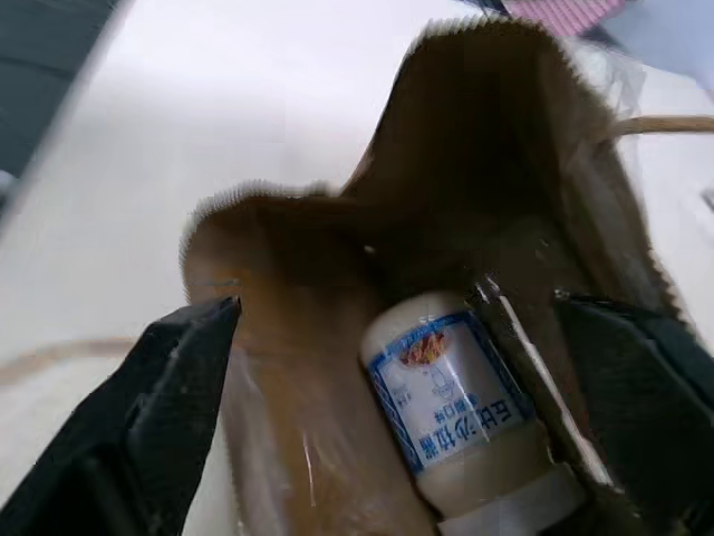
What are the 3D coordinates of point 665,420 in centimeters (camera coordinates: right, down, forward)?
(4.7, 2.2, 6.6)

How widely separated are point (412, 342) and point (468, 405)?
1.21 inches

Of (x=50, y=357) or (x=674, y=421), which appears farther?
(x=50, y=357)

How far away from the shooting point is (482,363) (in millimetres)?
167

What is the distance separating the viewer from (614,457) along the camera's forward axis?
77 mm

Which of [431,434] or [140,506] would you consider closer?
[140,506]

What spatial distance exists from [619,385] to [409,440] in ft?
0.339

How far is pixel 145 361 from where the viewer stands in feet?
0.221

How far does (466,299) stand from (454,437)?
0.055 m

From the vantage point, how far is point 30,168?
0.219 m

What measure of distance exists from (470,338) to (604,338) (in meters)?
0.091

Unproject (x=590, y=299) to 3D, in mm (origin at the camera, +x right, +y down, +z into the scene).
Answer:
(49, 6, 90)

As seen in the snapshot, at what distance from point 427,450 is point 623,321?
0.105m

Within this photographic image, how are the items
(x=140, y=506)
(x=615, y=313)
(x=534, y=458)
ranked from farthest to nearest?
(x=534, y=458), (x=615, y=313), (x=140, y=506)

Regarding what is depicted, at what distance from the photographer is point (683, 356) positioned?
6.6 centimetres

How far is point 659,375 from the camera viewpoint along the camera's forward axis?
6.7 centimetres

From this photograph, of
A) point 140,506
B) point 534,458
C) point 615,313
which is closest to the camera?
point 140,506

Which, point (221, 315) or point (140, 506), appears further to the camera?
point (221, 315)

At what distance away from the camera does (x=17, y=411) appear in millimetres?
162

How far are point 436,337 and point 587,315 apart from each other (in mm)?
86

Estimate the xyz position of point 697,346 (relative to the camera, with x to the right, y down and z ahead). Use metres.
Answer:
(0.055, 0.012, 0.069)

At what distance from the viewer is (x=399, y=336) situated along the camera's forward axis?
173mm

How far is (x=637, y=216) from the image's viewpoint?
0.295 feet
